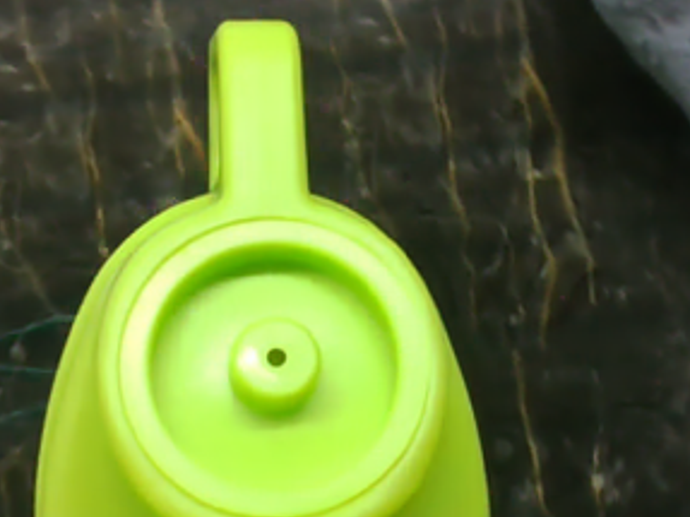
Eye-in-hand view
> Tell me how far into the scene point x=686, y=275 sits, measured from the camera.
Around 46.9 cm.
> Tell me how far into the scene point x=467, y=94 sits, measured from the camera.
Around 45.7 cm.
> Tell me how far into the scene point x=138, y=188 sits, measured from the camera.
Around 43.6 cm.
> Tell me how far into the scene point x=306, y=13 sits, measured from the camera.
Around 44.8 cm.
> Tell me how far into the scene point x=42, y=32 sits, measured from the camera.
Around 43.2 cm.
